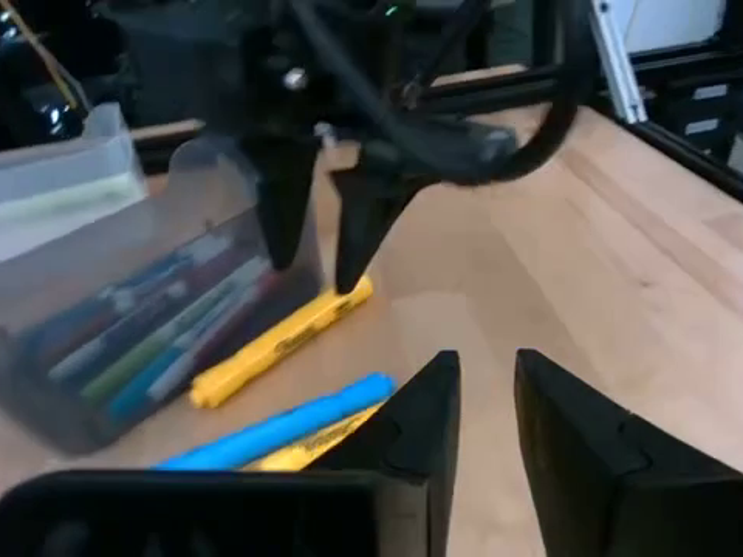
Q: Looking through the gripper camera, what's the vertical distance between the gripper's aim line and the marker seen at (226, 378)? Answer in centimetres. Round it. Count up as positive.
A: -8
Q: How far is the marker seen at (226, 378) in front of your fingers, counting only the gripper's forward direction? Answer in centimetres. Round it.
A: 13
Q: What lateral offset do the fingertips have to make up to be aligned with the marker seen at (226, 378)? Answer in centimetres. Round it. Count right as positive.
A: -13
